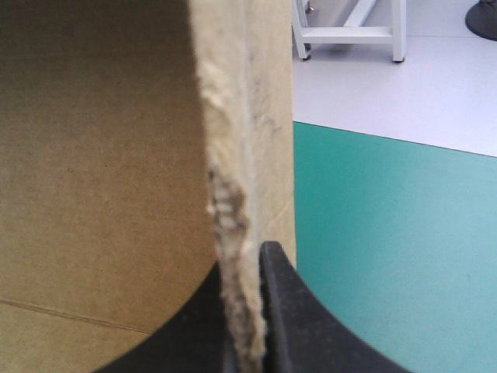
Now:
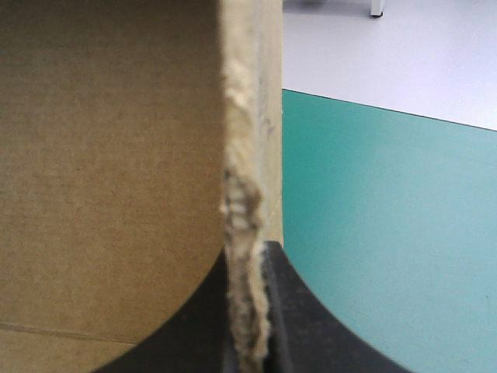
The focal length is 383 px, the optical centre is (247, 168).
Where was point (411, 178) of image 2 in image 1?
[411, 188]
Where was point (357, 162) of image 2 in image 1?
[369, 177]
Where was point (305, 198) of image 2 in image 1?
[327, 204]
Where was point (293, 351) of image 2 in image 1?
on the gripper
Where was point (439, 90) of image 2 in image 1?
[460, 127]
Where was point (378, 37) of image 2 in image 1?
[401, 80]
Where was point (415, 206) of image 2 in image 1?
[414, 208]
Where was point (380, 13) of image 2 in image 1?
[402, 59]
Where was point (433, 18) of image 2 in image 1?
[453, 62]
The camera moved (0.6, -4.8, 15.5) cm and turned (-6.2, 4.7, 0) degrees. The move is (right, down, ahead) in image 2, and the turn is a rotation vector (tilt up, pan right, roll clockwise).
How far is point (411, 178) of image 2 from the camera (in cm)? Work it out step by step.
Same point in image 1: (411, 188)
Lens distortion: small
Corrected for the turn = (411, 188) rotated by (6.2, -4.7, 0) degrees = (375, 147)
Parallax in x = 375 − 411 = -36 px
Pixels from centre = 375 − 247 = 128 px
Depth = (focal length × move right − pixels from centre × move ahead) / parallax = (383 × 0.6 − 128 × 15.5) / (-36) = (229.8 − 1984) / (-36) = -1754.2 / (-36) = 48.7 cm
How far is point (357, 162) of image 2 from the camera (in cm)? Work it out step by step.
Same point in image 1: (369, 177)
Lens distortion: small
Corrected for the turn = (369, 177) rotated by (6.2, -4.7, 0) degrees = (336, 136)
Parallax in y = 136 − 162 = -26 px
Pixels from centre = 136 − 168 = -32 px
Depth = (focal length × move down − pixels from centre × move ahead) / parallax = (383 × (-4.8) − (-32) × 15.5) / (-26) = (-1838.4 − (-496)) / (-26) = -1342.4 / (-26) = 51.6 cm
